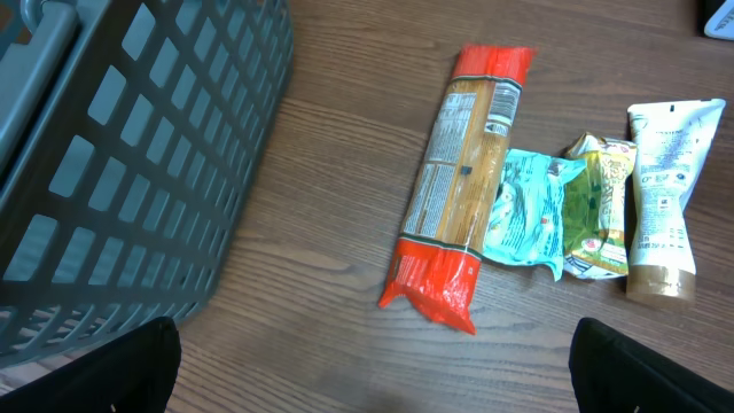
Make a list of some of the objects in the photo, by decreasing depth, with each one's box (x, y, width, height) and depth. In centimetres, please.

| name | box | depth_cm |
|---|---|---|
| white cosmetic tube | [626, 99, 100, 208] | 35.7 |
| blue snack packet | [483, 149, 103, 132] | 34.0 |
| green yellow snack packet | [563, 132, 74, 147] | 33.1 |
| spaghetti pasta package | [378, 45, 156, 289] | 32.6 |
| gray plastic basket | [0, 0, 292, 367] | 18.8 |

